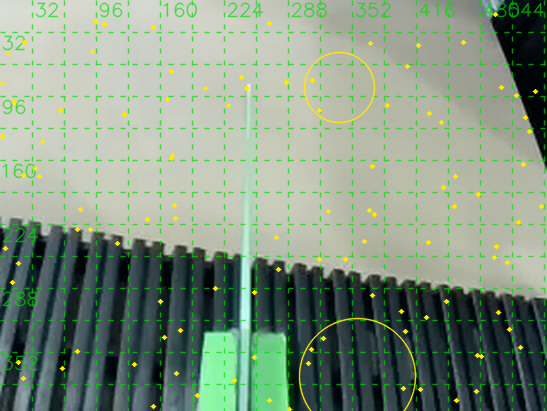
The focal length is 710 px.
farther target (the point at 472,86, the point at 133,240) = the point at 472,86
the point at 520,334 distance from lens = 11.0 in
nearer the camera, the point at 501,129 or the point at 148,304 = the point at 148,304
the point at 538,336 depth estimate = 11.1 in
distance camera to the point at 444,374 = 10.1 in
